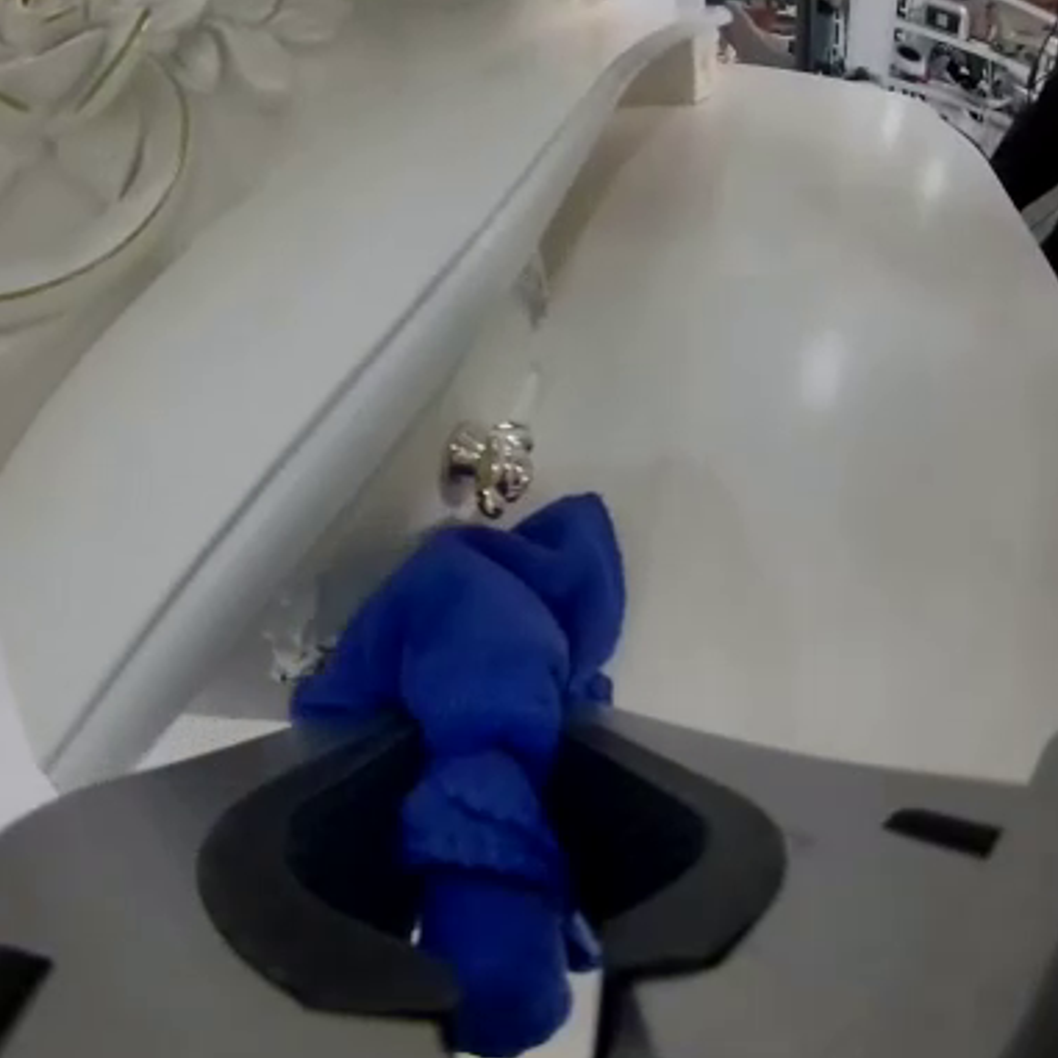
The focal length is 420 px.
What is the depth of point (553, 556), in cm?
10.9
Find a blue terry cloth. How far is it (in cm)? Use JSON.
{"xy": [490, 631], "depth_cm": 8.4}
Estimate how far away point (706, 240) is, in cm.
19.3
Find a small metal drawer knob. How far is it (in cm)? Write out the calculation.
Location: (490, 459)
Edges: (445, 470), (531, 470)
Apparent size = 531 - 445 = 86 px
True size ≈ 2.4 cm
Depth = focal length × true size / apparent size = 420 × 2.4 / 86 = 11.7 cm
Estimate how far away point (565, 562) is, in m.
0.110
